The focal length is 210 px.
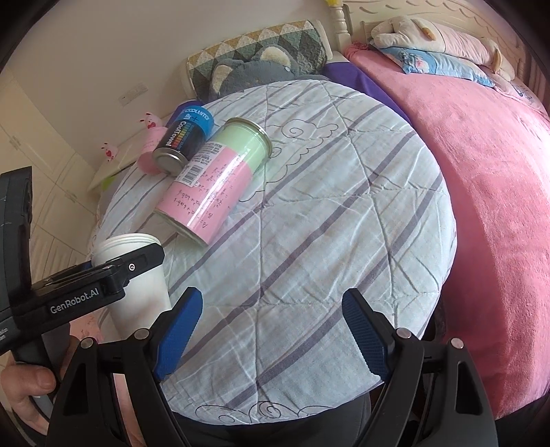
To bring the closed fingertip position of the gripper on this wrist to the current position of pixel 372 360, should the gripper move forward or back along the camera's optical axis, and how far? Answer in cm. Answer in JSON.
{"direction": "back", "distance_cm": 5.8}

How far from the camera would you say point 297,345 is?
140mm

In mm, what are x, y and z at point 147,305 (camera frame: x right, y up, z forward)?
(-98, -56, 142)

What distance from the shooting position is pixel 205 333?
165 mm

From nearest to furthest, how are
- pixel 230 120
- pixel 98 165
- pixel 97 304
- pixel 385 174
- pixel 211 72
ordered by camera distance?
pixel 97 304
pixel 385 174
pixel 230 120
pixel 211 72
pixel 98 165

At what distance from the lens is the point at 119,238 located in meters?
0.137

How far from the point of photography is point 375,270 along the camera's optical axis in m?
0.148

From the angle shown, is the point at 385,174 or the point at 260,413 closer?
the point at 260,413

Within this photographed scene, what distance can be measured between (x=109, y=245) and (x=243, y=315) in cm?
12.5

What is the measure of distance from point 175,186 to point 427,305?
23.6 cm

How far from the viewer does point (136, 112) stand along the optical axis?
3.523 ft

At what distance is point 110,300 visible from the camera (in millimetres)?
89

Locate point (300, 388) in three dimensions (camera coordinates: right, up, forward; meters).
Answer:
(0.021, -0.111, 0.125)

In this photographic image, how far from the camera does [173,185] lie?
0.177 meters

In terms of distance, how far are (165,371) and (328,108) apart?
0.336 metres

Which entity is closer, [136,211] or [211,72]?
[136,211]

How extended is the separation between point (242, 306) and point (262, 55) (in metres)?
0.948

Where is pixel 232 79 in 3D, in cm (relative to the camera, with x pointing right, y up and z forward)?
(-16.3, 66.0, 71.2)

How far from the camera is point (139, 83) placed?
0.885 meters

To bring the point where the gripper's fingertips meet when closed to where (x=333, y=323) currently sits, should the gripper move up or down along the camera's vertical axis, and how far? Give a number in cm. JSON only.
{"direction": "down", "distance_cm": 2.6}

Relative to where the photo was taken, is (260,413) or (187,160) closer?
(260,413)

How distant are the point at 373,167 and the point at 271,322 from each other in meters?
0.177

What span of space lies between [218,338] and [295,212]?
132mm

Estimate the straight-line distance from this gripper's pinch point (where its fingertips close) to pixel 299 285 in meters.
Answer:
0.039

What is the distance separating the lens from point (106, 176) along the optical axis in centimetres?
110.0

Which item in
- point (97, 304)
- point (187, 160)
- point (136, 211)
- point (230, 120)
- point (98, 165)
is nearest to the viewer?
point (97, 304)

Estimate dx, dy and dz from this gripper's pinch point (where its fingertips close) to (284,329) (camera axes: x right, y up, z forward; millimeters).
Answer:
(9, -33, 19)
